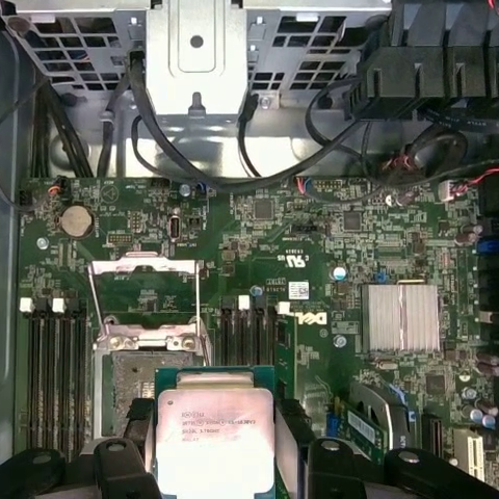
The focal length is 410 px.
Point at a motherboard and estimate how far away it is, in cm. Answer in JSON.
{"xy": [355, 296], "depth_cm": 26.7}
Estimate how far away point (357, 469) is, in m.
0.096
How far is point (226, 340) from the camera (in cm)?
26.4
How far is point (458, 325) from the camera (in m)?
0.264
